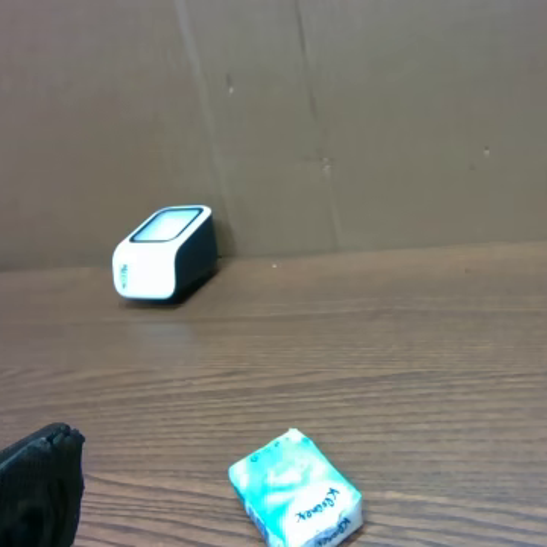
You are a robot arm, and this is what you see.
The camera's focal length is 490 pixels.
depth reading for the crinkled teal foil packet @ <301, 500> = 0.272 metres
gripper lateral delta to the crinkled teal foil packet @ <301, 500> = 0.021 metres to the left
Up or down in image to aim the fingers at the crinkled teal foil packet @ <301, 500> = down
